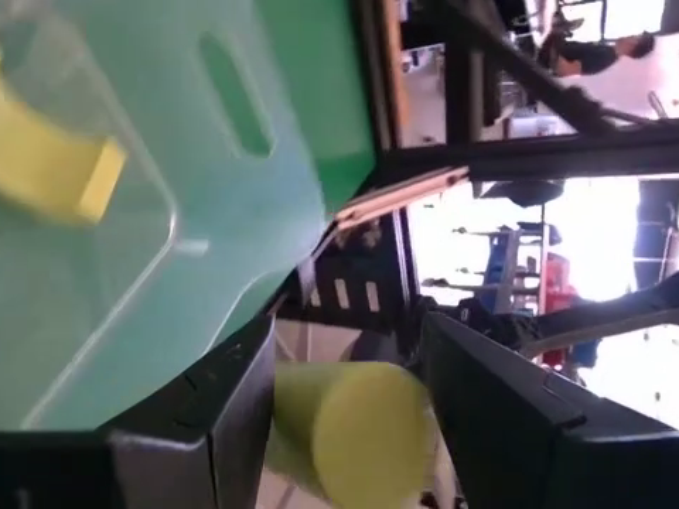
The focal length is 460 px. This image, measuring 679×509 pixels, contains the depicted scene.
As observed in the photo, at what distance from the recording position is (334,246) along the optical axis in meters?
0.586

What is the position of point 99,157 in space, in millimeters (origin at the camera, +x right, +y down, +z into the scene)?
(-86, -35, 157)

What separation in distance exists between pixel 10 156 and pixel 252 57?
0.190m

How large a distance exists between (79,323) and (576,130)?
0.432 meters

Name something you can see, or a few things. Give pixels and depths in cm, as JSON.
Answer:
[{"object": "yellow cylinder", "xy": [348, 430], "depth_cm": 7.8}, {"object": "yellow arch block", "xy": [3, 129], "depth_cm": 14.2}]

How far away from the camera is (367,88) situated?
484 mm

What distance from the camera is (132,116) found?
0.210 metres

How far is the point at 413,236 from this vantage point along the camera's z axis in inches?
23.86

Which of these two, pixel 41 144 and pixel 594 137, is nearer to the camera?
pixel 41 144

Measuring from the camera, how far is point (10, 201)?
158 millimetres

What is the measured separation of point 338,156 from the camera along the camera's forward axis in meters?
0.429

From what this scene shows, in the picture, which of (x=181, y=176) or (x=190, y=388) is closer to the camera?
(x=190, y=388)

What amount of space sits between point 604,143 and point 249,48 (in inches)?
12.49

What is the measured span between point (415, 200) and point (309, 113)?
0.512 ft

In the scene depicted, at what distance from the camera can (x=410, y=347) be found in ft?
2.042

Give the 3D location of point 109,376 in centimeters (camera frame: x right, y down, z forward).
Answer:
(-10.6, 5.6, 20.2)

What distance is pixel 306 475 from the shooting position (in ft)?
0.254
